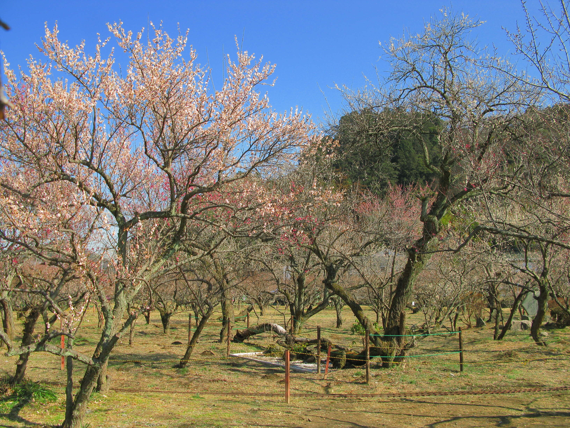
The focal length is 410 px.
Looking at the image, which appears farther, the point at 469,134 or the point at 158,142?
the point at 469,134

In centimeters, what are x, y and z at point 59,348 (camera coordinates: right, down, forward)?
(-279, 167, 507)

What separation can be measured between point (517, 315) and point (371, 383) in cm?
1209

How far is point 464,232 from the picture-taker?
1054 cm

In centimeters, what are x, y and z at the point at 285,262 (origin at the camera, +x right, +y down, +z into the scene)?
(0, 171, 1430)

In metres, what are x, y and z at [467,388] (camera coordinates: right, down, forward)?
(3.83, 3.64, 8.58)

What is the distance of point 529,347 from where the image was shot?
39.1ft

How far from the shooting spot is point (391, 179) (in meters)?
24.6

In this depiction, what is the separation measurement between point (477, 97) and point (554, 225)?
241cm

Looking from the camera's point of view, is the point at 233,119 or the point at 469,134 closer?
the point at 233,119

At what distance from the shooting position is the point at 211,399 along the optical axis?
26.8ft

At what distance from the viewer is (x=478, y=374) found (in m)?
9.67

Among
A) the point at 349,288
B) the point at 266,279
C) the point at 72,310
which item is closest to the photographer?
the point at 72,310

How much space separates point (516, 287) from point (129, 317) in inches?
651

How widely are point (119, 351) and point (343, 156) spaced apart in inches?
386

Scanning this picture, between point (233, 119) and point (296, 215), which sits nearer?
point (233, 119)

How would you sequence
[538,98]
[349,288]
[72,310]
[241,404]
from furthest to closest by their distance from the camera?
[349,288] > [241,404] > [538,98] > [72,310]

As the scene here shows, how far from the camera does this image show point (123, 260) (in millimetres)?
6234

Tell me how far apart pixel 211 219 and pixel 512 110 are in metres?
6.46

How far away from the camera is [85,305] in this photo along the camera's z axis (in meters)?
5.78

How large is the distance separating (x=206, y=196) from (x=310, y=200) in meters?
2.26

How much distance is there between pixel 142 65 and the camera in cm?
638

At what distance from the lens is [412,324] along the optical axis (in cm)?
1494
